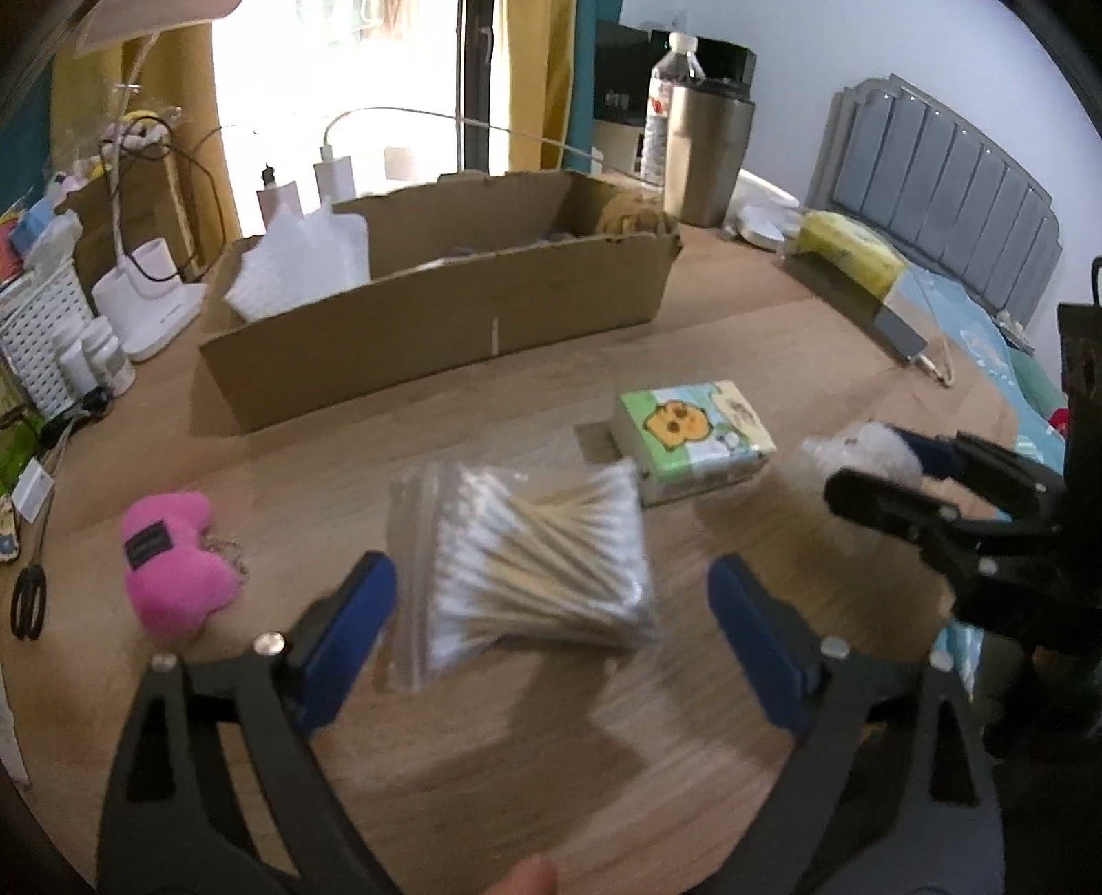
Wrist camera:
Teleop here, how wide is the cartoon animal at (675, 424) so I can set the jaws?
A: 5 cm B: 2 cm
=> B: 2 cm
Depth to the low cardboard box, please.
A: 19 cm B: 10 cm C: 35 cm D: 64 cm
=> A: 19 cm
